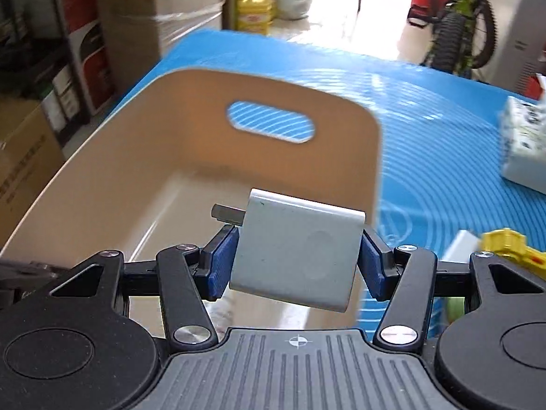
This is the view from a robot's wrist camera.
- Subtracting the camera distance of the white charger block at pixel x=298, y=249 from that of the bicycle, is the result negative or positive?
- positive
- Were the bicycle exchanged with an item placed at the very middle of the picture, in which direction, left or right, would the item be carried?
- right
- Suppose a hand passes sideways just in front of the lens, blocking the white charger block at pixel x=298, y=249 earlier than the bicycle. From which side, left or right, did it enter?
- left
- If the camera were focused on the white charger block at pixel x=298, y=249, would switching to the bicycle mean focusing farther away?
- yes
